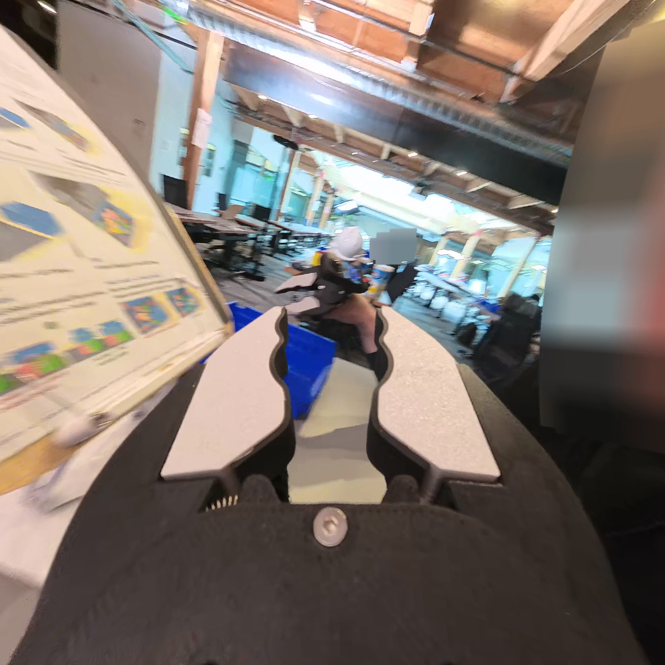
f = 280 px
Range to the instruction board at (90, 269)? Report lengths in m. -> 0.25m
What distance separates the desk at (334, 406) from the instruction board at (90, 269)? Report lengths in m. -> 0.48m
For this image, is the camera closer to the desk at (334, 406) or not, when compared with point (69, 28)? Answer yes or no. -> Yes
